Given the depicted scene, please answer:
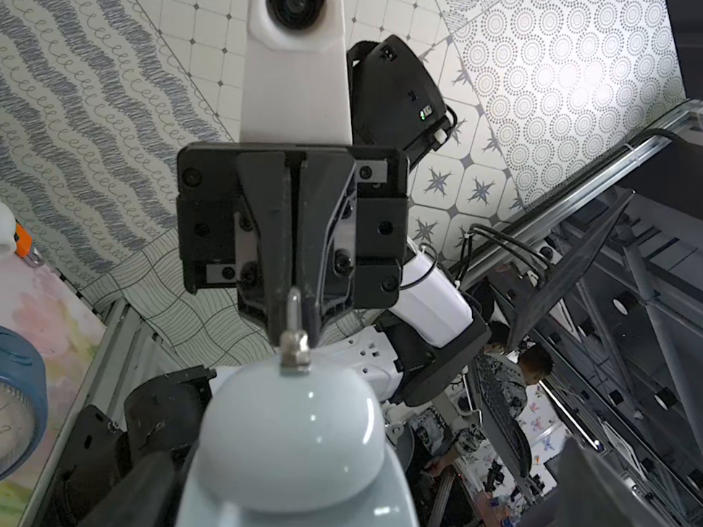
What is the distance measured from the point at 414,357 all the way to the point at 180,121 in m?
0.421

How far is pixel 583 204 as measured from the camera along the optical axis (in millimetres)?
818

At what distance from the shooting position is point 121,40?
59.8cm

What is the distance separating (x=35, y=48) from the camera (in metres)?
0.587

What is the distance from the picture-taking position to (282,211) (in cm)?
16.8

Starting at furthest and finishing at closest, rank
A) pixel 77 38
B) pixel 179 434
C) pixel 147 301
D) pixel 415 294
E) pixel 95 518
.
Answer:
pixel 147 301 → pixel 77 38 → pixel 415 294 → pixel 179 434 → pixel 95 518

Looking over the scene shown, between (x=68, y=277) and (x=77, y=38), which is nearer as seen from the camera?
(x=77, y=38)

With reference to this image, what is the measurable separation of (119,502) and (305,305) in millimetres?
69

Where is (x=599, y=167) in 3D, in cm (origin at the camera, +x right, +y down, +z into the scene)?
(42.8, -15.7, 81.1)

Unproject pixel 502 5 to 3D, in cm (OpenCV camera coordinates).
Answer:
(22.2, -35.5, 66.9)

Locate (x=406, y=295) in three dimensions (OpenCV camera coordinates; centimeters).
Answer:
(5.1, 2.5, 45.2)

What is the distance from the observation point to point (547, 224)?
818 mm

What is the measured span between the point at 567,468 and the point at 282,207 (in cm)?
11.2

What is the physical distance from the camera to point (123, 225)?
69.8 cm

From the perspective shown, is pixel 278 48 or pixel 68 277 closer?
pixel 278 48

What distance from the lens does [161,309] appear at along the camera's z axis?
0.764 meters

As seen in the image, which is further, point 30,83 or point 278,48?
point 30,83

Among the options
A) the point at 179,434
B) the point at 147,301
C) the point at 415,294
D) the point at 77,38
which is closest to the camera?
the point at 179,434

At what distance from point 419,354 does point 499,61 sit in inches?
17.43

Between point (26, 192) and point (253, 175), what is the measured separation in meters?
0.619

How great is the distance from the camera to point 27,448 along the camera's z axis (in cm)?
34.6

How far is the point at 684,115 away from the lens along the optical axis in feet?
2.560
